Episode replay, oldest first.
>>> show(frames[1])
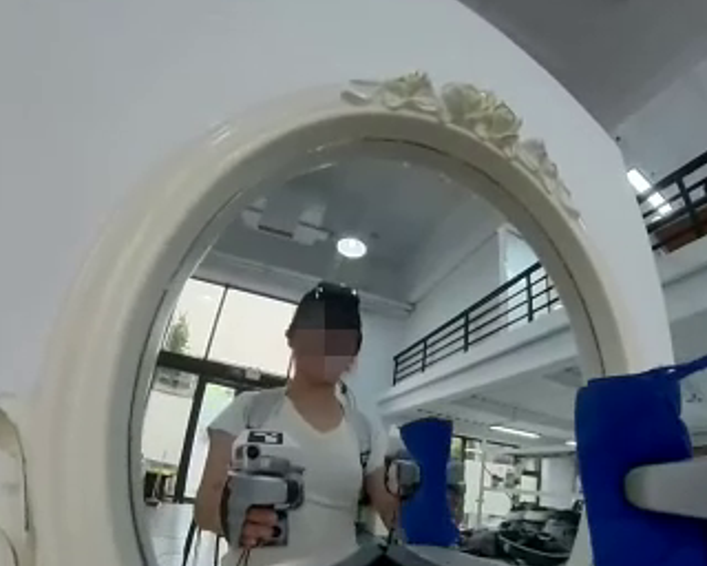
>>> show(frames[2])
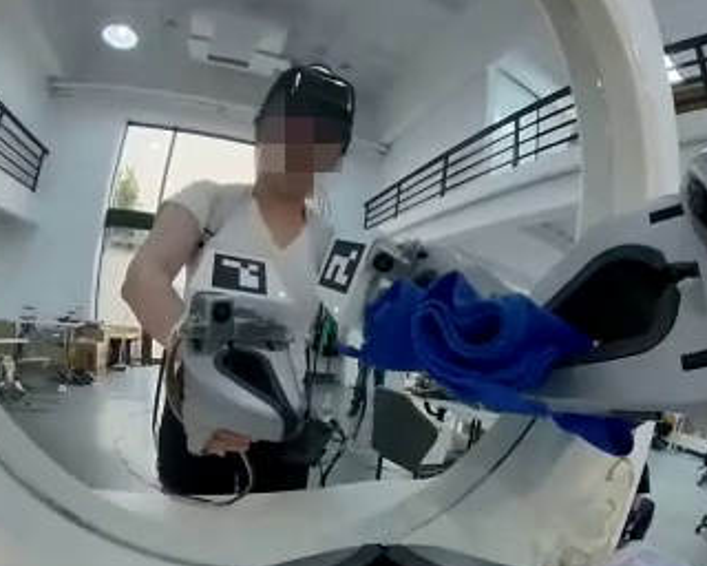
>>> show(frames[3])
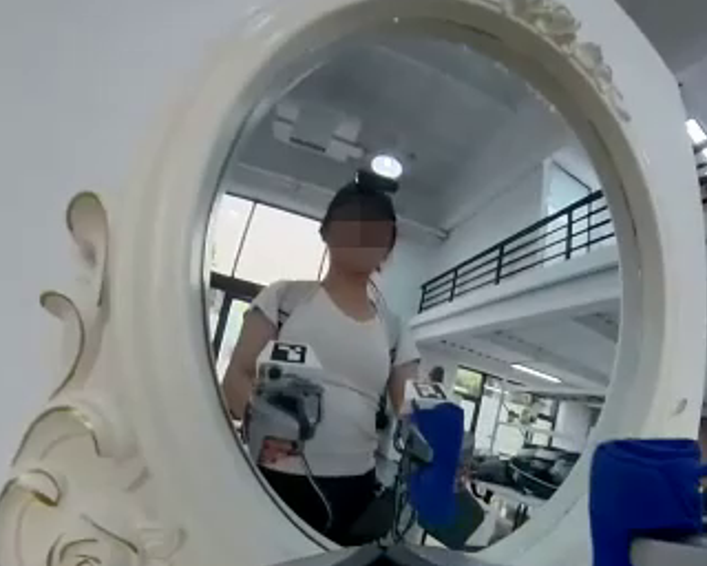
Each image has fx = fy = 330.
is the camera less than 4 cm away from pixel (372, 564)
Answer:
no
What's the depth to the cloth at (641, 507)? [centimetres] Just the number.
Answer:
10.3
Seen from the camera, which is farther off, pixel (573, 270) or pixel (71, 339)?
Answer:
pixel (573, 270)
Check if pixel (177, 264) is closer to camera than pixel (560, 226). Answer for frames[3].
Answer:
yes
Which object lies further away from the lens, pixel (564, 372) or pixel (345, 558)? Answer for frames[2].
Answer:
pixel (564, 372)
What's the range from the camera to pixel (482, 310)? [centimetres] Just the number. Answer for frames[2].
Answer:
12.2
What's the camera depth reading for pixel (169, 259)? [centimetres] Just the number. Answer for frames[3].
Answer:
18.7
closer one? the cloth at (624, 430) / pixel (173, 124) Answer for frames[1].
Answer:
cloth at (624, 430)
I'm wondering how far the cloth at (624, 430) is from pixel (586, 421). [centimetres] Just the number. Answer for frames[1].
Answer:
2.2
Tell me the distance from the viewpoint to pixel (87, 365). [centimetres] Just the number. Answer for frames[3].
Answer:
16.5
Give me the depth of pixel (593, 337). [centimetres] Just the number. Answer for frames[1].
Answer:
33.9
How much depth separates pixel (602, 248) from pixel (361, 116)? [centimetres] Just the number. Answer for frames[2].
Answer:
598.0
